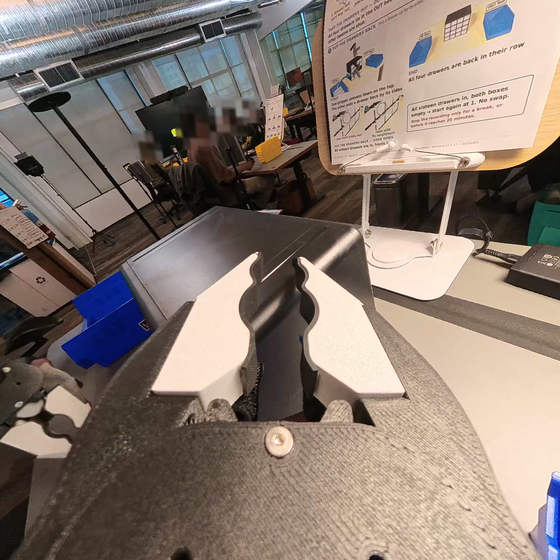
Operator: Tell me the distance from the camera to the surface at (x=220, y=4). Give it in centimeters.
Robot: 464.7
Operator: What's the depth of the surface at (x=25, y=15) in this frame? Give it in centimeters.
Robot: 284.1
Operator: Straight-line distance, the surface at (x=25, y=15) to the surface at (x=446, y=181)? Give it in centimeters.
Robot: 520.9
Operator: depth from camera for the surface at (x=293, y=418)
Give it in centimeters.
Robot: 19.8
